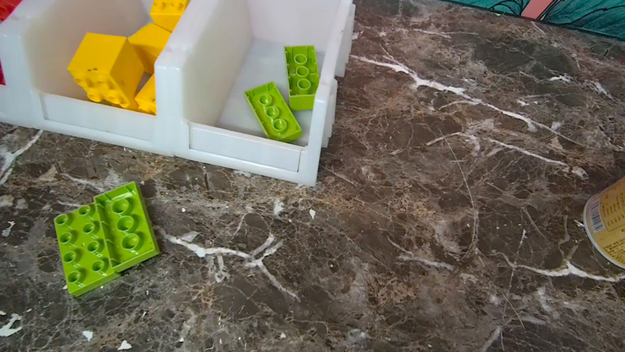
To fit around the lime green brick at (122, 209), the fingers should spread 36 millimetres.
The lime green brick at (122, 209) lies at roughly 266 millimetres from the camera.
